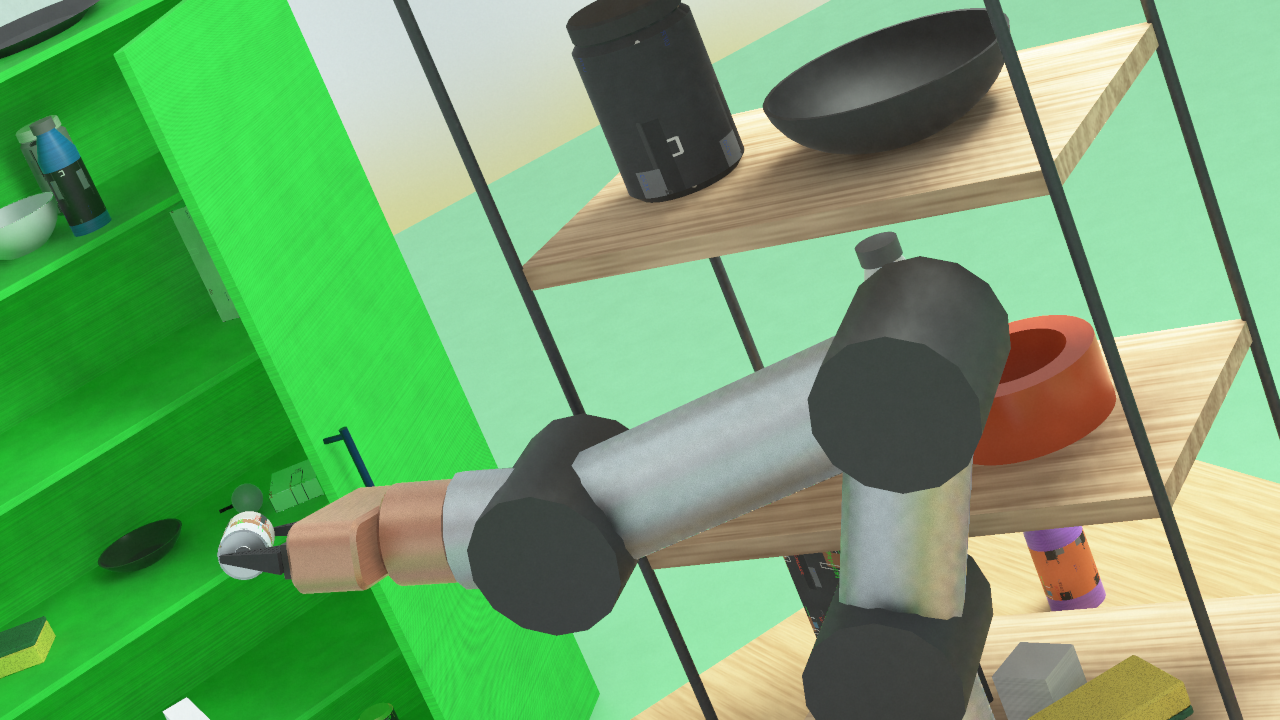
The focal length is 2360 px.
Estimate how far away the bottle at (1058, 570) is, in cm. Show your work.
Real size: about 4.2 cm
Edges: (1039, 577), (1093, 558)
Apparent size = sqrt((1093 - 1039)^2 + (577 - 558)^2) = 57 px
Depth = focal length * real size / apparent size = 2360 * 4.2 / 57 = 173.9 cm
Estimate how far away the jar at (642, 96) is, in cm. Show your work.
Real size: about 8.1 cm
Edges: (597, 115), (713, 69)
Apparent size = sqrt((713 - 597)^2 + (115 - 69)^2) = 125 px
Depth = focal length * real size / apparent size = 2360 * 8.1 / 125 = 152.9 cm
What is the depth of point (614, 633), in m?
3.597
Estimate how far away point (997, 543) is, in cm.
192.0
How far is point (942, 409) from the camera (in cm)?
128.7
